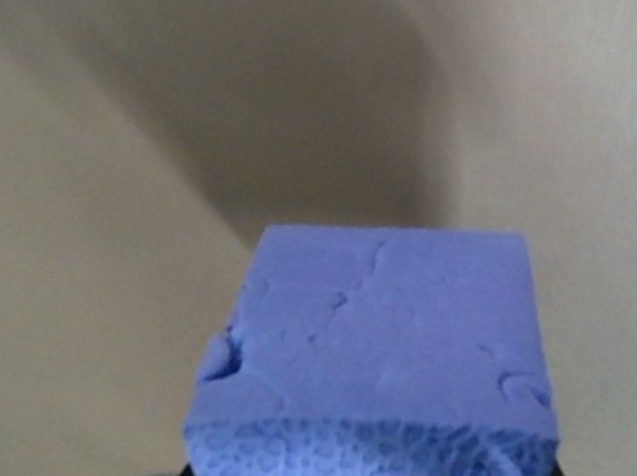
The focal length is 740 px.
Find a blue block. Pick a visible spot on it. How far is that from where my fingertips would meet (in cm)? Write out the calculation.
Where the fingertips would meet: at (384, 466), depth: about 16.4 cm
Blue block: at (372, 421), depth: about 11.6 cm
Forward = object depth - fingertip depth = 11.6 - 16.4 = -4.8 cm
Right of the fingertips: about 0.1 cm
Down from the fingertips: about -2.5 cm
Distance = sqrt(forward^2 + right^2 + down^2) = sqrt((-4.8)^2 + 0.1^2 + (-2.5)^2) = 5.4 cm
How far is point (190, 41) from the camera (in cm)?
20.4
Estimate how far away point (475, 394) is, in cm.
12.2
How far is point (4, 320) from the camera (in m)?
0.26
